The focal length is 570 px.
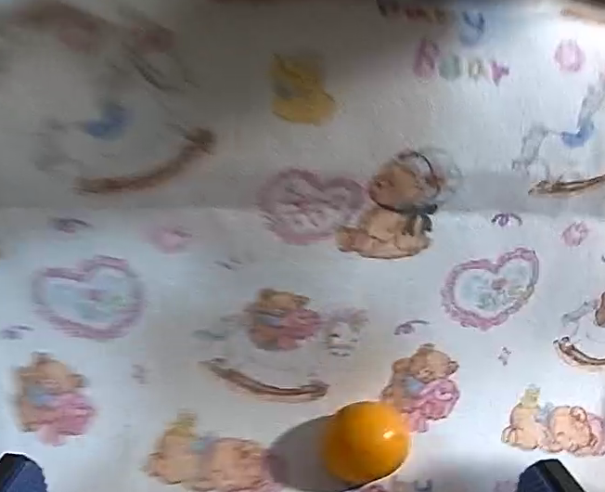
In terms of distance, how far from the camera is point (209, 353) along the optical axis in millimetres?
182

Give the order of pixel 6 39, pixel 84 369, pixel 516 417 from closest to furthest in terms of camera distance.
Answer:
1. pixel 6 39
2. pixel 84 369
3. pixel 516 417

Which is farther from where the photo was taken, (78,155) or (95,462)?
(95,462)

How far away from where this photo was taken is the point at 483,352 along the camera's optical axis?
0.198 meters

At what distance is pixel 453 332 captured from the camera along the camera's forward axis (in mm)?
192

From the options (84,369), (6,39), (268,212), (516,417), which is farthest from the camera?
(516,417)

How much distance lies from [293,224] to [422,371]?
0.077 metres

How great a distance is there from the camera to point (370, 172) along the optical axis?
0.508ft

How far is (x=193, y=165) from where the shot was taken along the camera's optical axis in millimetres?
146

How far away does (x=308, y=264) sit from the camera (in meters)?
0.169

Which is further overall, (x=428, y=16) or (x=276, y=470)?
(x=276, y=470)

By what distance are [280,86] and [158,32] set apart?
34mm

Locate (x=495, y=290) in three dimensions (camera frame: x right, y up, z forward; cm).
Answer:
(6.6, -1.4, 18.5)

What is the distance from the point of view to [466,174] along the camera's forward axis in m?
0.159

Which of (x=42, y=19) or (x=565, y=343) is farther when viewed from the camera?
(x=565, y=343)

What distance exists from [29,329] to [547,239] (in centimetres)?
17.3

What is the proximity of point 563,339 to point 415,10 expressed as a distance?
5.38 inches

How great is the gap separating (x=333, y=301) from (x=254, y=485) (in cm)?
6.8

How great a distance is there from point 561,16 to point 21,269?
0.594 feet

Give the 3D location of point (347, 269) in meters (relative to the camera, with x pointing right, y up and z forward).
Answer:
(0.014, -0.007, 0.172)

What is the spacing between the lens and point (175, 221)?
156 millimetres

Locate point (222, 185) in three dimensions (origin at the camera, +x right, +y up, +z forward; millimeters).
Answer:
(-21, 16, 151)

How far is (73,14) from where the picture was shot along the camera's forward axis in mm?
129
